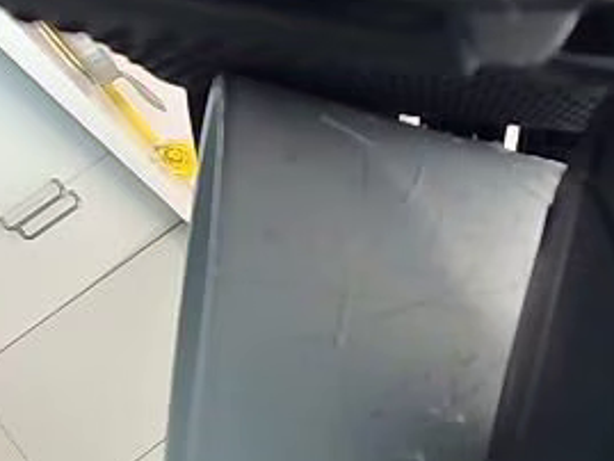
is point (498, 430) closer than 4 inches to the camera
yes
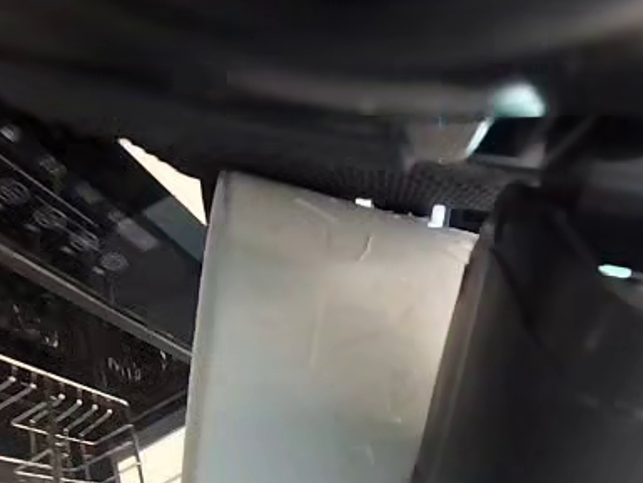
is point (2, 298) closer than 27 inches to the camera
yes
